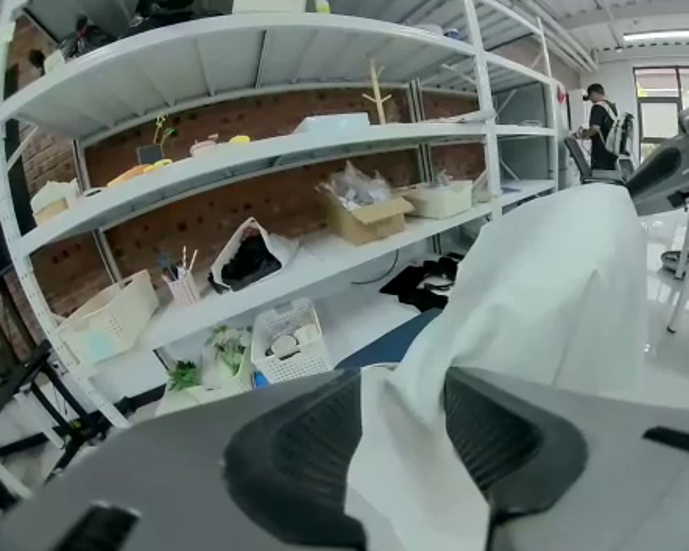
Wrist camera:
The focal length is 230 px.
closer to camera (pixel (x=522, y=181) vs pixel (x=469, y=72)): pixel (x=469, y=72)
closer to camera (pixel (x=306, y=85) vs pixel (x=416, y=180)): pixel (x=306, y=85)
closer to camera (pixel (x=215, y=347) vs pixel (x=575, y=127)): pixel (x=215, y=347)
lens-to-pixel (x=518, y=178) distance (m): 1.6
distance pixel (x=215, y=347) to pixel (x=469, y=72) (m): 2.0
